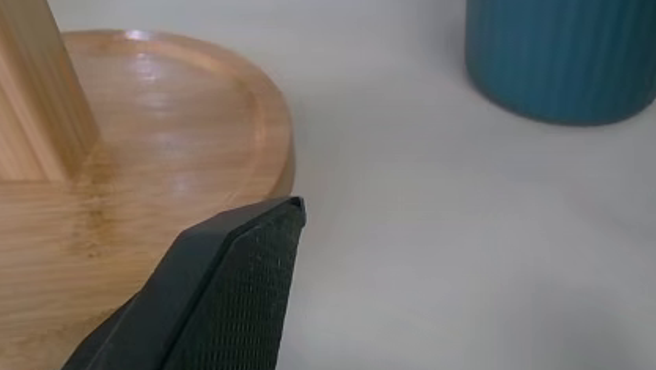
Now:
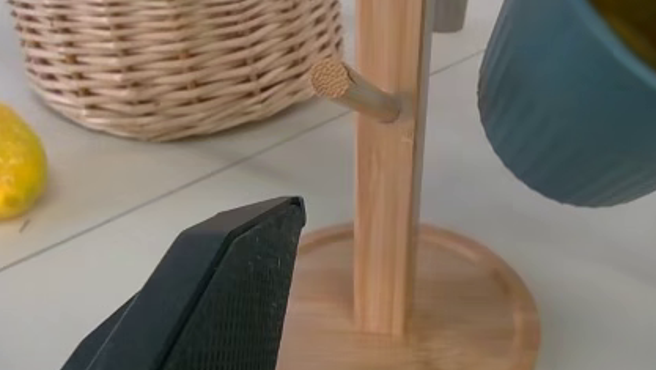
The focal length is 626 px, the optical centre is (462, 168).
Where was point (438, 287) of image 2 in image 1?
[147, 109]
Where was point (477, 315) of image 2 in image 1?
[198, 139]
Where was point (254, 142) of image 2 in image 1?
out of view
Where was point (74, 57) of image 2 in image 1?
out of view
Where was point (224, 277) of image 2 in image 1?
on the gripper
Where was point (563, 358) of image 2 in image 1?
[335, 185]
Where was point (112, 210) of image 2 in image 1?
out of view
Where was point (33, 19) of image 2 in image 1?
out of view
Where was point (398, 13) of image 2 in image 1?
out of view
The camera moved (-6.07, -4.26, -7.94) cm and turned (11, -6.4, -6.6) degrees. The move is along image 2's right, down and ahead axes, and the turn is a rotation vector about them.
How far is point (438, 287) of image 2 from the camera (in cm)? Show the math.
Match in image 1: (147, 109)
Lens distortion: small
Without the rotation = (147, 109) rotated by (-11, 6.4, 6.6) degrees = (233, 199)
Shift in x = 233 − 438 = -205 px
Pixels from centre = 233 − 462 = -229 px
Depth = (focal length × move right − pixels from centre × move ahead) / shift = (626 × (-6.07) − (-229) × (-7.94)) / (-205) = (-3799.82 − 1818.26) / (-205) = -5618.08 / (-205) = 27.4 cm
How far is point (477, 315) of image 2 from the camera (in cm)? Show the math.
Match in image 1: (198, 139)
Lens distortion: small
Without the rotation = (198, 139) rotated by (-11, 6.4, 6.6) degrees = (274, 233)
Shift in x = 274 − 477 = -203 px
Pixels from centre = 274 − 462 = -188 px
Depth = (focal length × move right − pixels from centre × move ahead) / shift = (626 × (-6.07) − (-188) × (-7.94)) / (-203) = (-3799.82 − 1492.72) / (-203) = -5292.54 / (-203) = 26.1 cm
